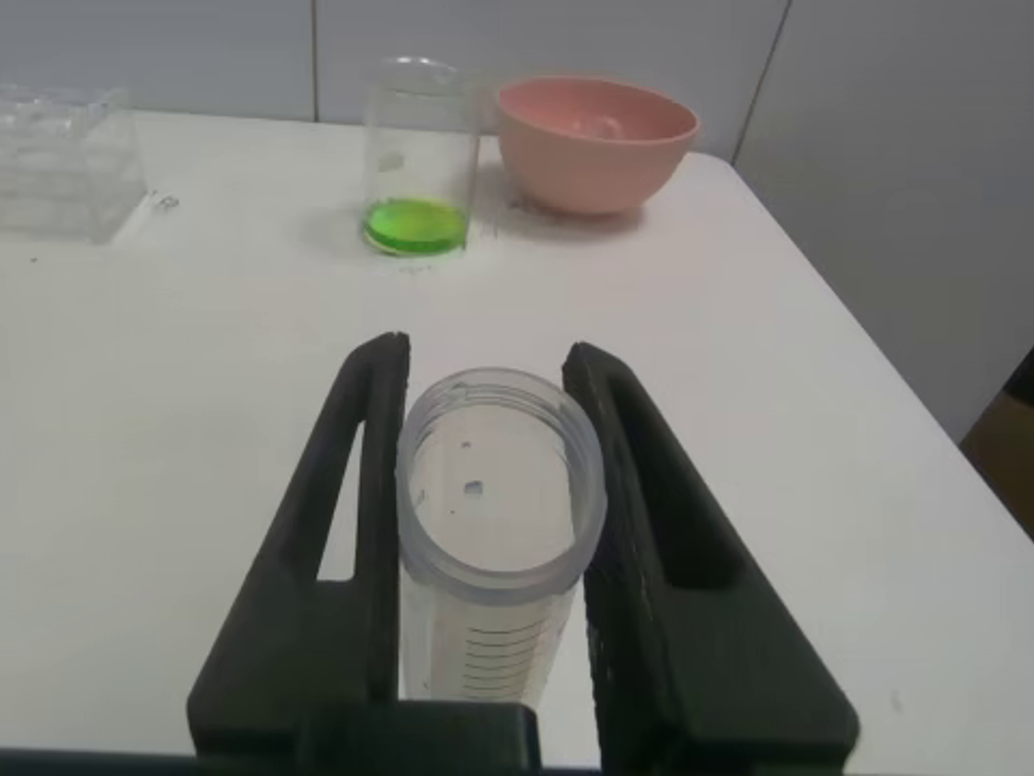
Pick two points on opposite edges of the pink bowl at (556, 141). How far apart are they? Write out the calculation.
Real size ≈ 12.7 cm
Opposite edges: (500, 146), (688, 146)
Apparent size = 688 − 500 = 188 px
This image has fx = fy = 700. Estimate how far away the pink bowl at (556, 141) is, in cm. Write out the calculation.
Depth = focal length × real size ÷ apparent size = 700 × 12.7 ÷ 188 = 47.3 cm
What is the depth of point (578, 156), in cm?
46.2
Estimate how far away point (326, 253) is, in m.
0.462
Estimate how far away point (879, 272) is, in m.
0.732
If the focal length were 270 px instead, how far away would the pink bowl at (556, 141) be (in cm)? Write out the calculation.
Depth = focal length × real size ÷ apparent size = 270 × 12.7 ÷ 188 = 18.2 cm
